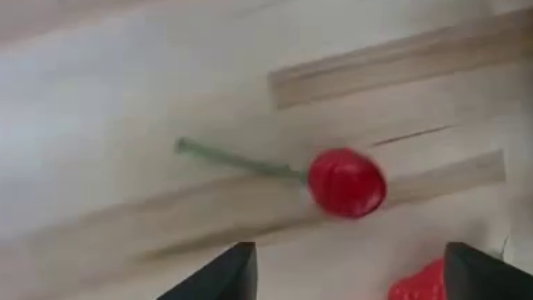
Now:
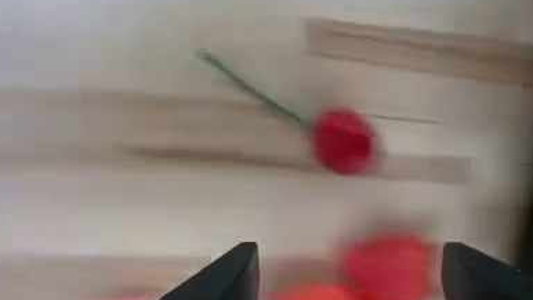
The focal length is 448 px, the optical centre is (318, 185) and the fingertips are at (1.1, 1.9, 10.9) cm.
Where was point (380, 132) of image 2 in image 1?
[382, 159]
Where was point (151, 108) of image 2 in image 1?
[149, 212]
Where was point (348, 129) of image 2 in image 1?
[341, 169]
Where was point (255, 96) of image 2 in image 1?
[242, 167]
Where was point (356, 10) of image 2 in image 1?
[316, 46]
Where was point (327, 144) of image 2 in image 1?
[328, 191]
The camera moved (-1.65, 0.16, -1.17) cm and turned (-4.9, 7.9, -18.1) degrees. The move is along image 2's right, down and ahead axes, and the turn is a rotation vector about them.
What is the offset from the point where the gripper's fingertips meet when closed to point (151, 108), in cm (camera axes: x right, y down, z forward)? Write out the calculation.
Match in image 1: (149, 212)
Lens distortion: small
With the camera's turn undone = (149, 212) rotated by (4.9, -7.9, 18.1) degrees = (80, 107)
Parallax in x = 80 - 151 = -71 px
Pixels from centre = 80 - 318 = -238 px
Depth = (focal length * move right - pixels from centre * move ahead) / parallax = (448 * (-1.65) - (-238) * (-1.17)) / (-71) = (-739.2 - 278.46) / (-71) = -1017.66 / (-71) = 14.3 cm
Right of the camera = (x - centre x) * depth / focal length = (151 - 318) * 14.3 / 448 = -5.3 cm
Down from the camera = (y - centre y) * depth / focal length = (108 - 185) * 14.3 / 448 = -2.5 cm
Offset = (right, down, depth) - fingertips = (-5.3, -2.5, 14.3) - (1.1, 1.9, 10.9) = (-6.4, -4.4, 3.4) cm
Would the fingertips close on that exact spot? no
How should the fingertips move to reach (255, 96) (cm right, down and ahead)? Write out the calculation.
Match in image 1: (242, 167)
Lens distortion: small
With the camera's turn undone = (242, 167) rotated by (4.9, -7.9, 18.1) degrees = (193, 94)
Parallax in x = 193 - 255 = -62 px
Pixels from centre = 193 - 318 = -125 px
Depth = (focal length * move right - pixels from centre * move ahead) / parallax = (448 * (-1.65) - (-125) * (-1.17)) / (-62) = (-739.2 - 146.25) / (-62) = -885.45 / (-62) = 14.3 cm
Right of the camera = (x - centre x) * depth / focal length = (255 - 318) * 14.3 / 448 = -2.0 cm
Down from the camera = (y - centre y) * depth / focal length = (96 - 185) * 14.3 / 448 = -2.8 cm
Offset = (right, down, depth) - fingertips = (-2.0, -2.8, 14.3) - (1.1, 1.9, 10.9) = (-3.1, -4.7, 3.4) cm
Would the fingertips close on that exact spot? no
